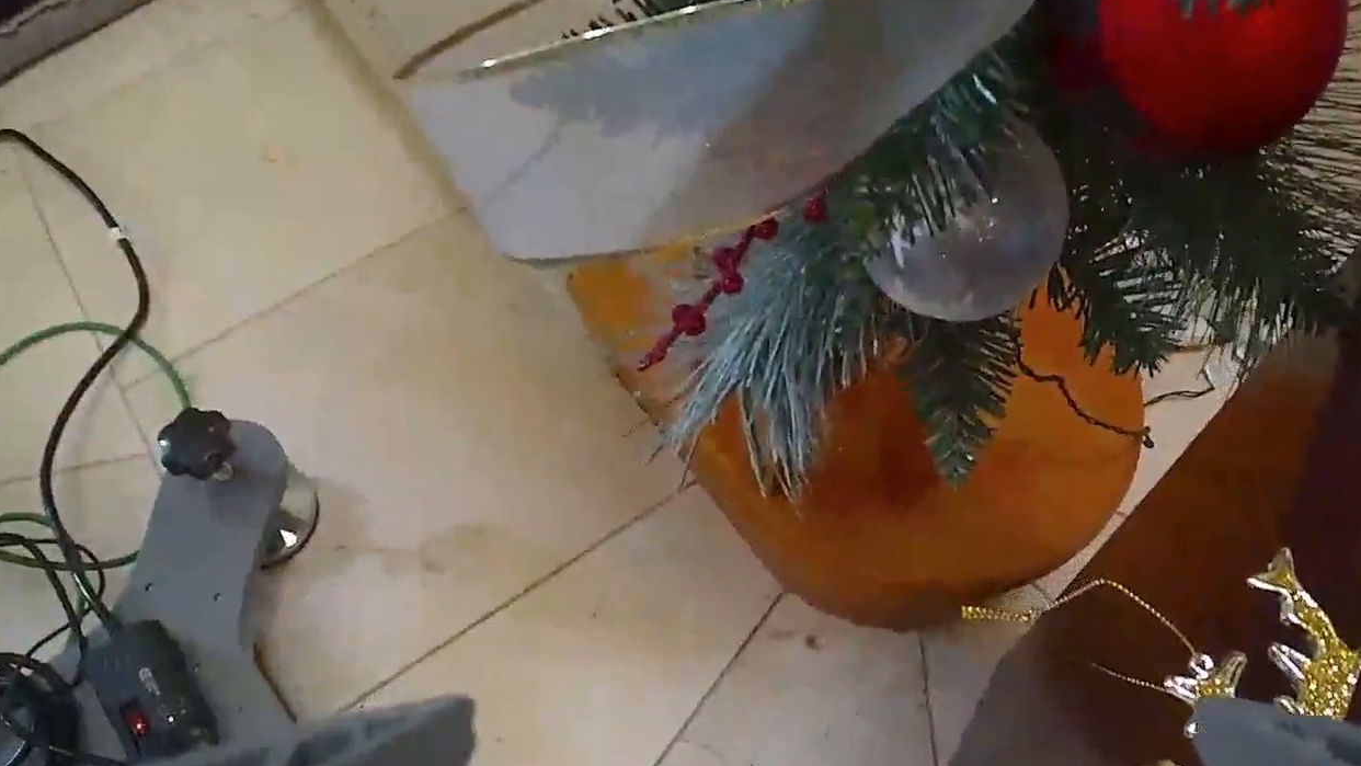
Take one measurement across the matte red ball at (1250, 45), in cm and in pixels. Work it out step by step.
True size: about 6.2 cm
Endpoints: (1097, 58), (1346, 37)
Size in the image = sqrt((1346 - 1097)^2 + (58 - 37)^2) = 250 px
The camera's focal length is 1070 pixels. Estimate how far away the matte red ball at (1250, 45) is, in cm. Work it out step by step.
Distance from the camera = focal length * true size / size in the image = 1070 * 6.2 / 250 = 26.5 cm
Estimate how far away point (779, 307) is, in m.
0.42
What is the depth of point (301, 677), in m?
0.87
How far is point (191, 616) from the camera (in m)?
0.78
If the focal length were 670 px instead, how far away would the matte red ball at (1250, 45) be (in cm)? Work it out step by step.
Distance from the camera = focal length * true size / size in the image = 670 * 6.2 / 250 = 16.6 cm
